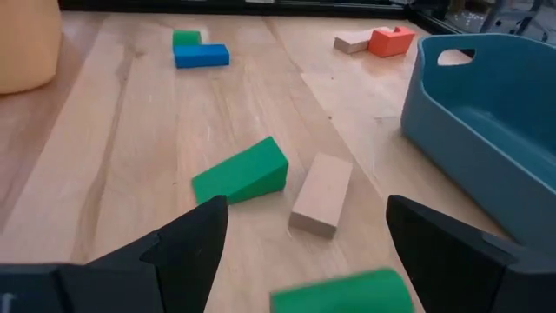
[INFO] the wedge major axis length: 6.3 centimeters
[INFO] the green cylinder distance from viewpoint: 12.5 centimeters
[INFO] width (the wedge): 3.2 centimeters
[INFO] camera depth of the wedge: 18.3 centimeters
